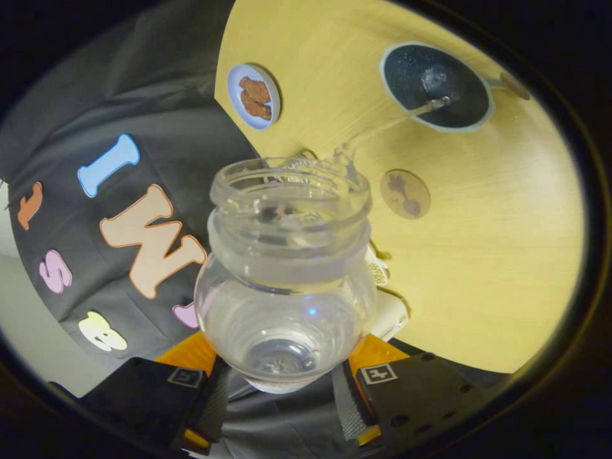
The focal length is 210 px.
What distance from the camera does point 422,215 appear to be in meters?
0.279

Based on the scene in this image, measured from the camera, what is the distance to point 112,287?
0.500m

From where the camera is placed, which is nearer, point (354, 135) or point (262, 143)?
point (354, 135)

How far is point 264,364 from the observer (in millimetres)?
73

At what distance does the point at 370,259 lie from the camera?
450 millimetres

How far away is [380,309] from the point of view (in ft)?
1.334

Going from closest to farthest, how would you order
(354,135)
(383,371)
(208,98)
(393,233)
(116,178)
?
(383,371), (354,135), (393,233), (116,178), (208,98)

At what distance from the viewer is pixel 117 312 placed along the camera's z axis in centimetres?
49.9

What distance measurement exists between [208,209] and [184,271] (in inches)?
10.43

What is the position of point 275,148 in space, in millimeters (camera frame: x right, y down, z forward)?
(-74, -240, 496)

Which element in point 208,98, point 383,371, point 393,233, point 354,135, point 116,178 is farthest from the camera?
point 208,98

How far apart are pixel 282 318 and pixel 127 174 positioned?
828 mm

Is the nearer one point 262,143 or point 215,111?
point 262,143

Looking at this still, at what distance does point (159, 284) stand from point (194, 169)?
19.15 inches

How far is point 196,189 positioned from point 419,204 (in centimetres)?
65.9

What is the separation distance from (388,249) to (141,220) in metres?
0.755

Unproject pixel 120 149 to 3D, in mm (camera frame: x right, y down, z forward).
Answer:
(-694, -372, 502)

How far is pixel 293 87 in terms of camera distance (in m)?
0.287

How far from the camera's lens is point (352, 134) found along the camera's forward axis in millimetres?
289

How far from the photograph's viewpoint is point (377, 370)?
0.066m

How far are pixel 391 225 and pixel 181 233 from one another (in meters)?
0.629

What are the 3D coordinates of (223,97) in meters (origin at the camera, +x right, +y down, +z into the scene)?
(-0.235, -0.471, 0.479)

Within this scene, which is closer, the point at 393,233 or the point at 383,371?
the point at 383,371
